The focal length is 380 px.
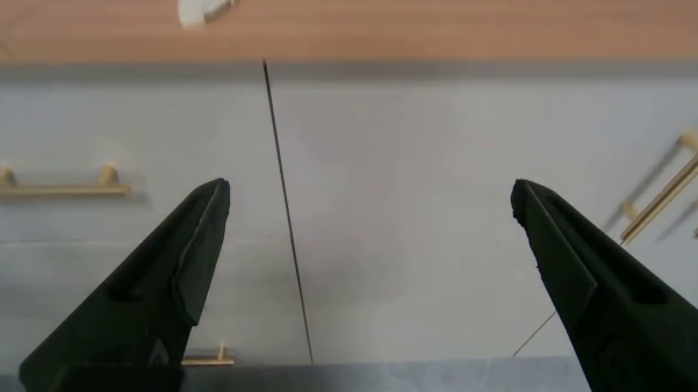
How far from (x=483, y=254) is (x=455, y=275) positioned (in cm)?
7.3

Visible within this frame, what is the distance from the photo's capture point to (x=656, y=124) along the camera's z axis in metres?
0.343

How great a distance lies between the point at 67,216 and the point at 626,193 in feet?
2.026

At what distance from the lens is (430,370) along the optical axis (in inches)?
34.36

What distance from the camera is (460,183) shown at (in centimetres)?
39.7

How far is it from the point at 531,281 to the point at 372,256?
0.270 m

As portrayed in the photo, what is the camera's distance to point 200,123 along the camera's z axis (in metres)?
0.319

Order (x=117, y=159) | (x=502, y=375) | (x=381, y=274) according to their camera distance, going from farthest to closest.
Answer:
1. (x=502, y=375)
2. (x=381, y=274)
3. (x=117, y=159)

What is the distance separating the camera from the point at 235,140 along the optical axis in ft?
1.109

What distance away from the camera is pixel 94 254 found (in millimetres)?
468

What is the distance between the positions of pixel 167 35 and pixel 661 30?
34.4 cm

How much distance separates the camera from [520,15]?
10.76 inches

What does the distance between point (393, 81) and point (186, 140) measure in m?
0.187

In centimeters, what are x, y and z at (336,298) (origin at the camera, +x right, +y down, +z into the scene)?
(-2.1, 17.0, 62.7)

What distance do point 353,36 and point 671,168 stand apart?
0.369 m

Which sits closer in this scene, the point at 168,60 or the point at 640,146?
the point at 168,60

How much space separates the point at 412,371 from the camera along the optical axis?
0.869 meters

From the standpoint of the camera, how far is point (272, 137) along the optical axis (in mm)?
337

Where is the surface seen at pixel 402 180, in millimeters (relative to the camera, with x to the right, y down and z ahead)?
(55, -16, 391)

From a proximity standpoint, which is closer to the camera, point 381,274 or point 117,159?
point 117,159

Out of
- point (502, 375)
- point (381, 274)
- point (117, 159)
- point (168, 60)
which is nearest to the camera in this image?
point (168, 60)

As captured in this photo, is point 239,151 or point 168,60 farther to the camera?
point 239,151

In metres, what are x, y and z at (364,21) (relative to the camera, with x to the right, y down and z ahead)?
(0.011, -0.122, 0.264)
